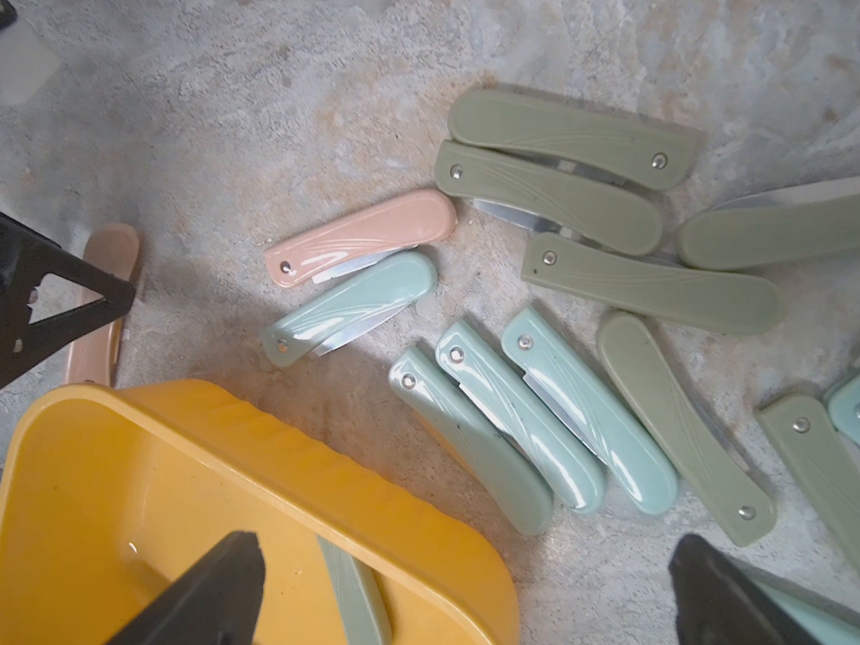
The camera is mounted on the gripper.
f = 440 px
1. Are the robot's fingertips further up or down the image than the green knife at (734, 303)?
In the image, the robot's fingertips appear further down.
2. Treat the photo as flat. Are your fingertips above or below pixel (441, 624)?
In the photo, the fingertips are above pixel (441, 624).
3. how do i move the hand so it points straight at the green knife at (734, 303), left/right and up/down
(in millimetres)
105 millimetres to the right and 9 millimetres up should do it.
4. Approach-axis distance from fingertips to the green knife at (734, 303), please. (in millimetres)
Close to 91 millimetres.
